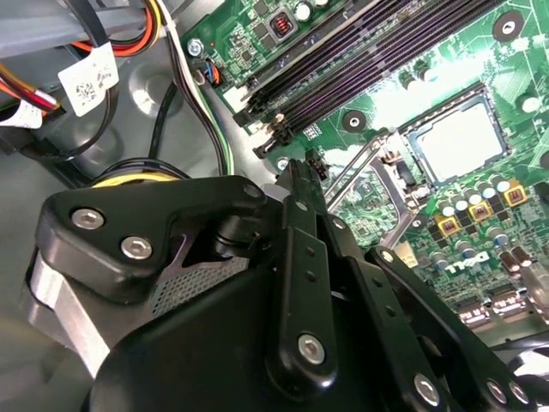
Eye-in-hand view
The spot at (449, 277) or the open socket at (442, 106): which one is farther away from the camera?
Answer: The spot at (449, 277) is deeper.
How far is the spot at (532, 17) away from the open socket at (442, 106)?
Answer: My estimate is 4.8cm.
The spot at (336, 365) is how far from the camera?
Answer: The spot at (336, 365) sits about 6.4cm away.
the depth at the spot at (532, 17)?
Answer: The depth is 14.4cm.
